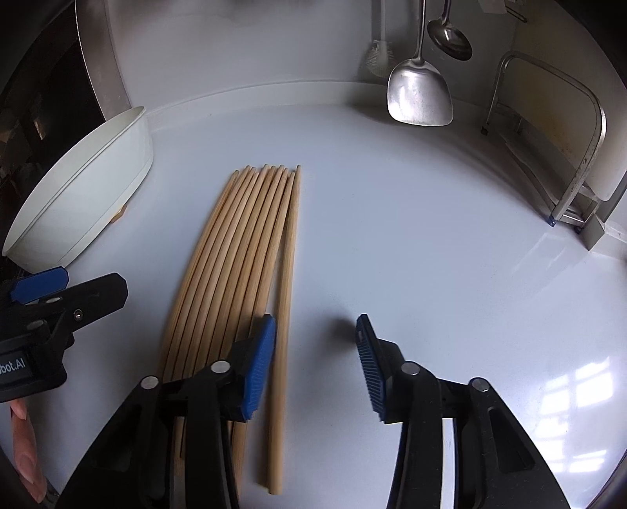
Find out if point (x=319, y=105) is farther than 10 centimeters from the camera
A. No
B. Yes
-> B. Yes
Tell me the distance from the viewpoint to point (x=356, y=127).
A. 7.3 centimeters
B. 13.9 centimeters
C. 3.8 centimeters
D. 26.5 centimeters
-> D. 26.5 centimeters
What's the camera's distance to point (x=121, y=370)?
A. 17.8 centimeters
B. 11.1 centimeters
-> B. 11.1 centimeters
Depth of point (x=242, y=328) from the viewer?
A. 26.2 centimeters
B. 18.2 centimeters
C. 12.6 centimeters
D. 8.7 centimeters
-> C. 12.6 centimeters
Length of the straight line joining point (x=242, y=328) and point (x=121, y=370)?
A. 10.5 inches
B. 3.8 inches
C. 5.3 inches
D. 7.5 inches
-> B. 3.8 inches
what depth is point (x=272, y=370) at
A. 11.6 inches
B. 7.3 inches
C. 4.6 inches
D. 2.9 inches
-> C. 4.6 inches
